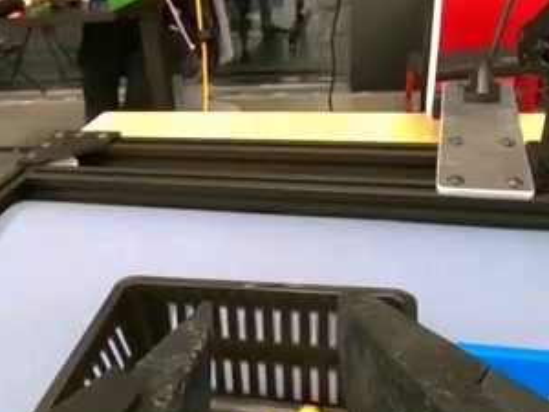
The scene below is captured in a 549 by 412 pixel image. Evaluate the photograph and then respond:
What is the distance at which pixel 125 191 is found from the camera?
393 mm

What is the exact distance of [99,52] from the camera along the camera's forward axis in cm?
196.3

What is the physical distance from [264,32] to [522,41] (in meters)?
3.17

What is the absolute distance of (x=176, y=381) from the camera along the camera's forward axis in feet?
0.23

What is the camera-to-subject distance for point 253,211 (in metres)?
0.38

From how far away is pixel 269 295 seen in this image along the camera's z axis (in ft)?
0.73

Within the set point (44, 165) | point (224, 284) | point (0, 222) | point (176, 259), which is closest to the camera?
point (224, 284)

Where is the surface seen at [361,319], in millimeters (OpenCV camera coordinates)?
(13, 17, 91)

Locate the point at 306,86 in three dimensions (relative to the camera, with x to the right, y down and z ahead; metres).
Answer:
(0.154, -0.611, 3.095)

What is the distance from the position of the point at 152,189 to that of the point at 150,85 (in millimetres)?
1675

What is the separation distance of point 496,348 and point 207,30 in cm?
206.3

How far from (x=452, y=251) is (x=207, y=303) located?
0.15 m

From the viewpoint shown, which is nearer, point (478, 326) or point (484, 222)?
point (478, 326)

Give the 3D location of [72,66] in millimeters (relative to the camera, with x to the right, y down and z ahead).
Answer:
(-1198, -824, 3399)

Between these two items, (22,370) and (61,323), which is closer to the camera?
(22,370)

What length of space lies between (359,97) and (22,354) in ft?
8.82

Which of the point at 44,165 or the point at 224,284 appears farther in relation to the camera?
the point at 44,165

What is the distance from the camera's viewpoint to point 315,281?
30.8 centimetres

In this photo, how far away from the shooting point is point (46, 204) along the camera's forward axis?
39.8 centimetres

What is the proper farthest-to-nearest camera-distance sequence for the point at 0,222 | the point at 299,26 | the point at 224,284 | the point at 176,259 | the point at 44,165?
the point at 299,26 → the point at 44,165 → the point at 0,222 → the point at 176,259 → the point at 224,284

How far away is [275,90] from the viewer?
3.05m

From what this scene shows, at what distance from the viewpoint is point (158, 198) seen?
0.39 meters

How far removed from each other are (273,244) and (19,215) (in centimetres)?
18.1
